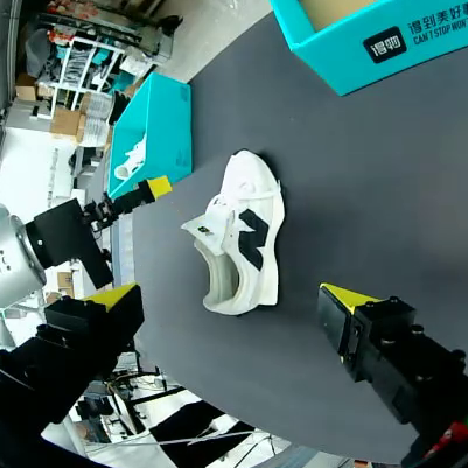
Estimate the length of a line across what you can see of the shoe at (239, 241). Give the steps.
Physical span: about 22.7 cm
Endpoints: (223, 179), (257, 305)
Span in the image = sqrt((257 - 223)^2 + (305 - 179)^2) = 131 px
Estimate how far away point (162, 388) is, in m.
1.614
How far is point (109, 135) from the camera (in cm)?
264.8
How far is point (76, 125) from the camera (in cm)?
235.2
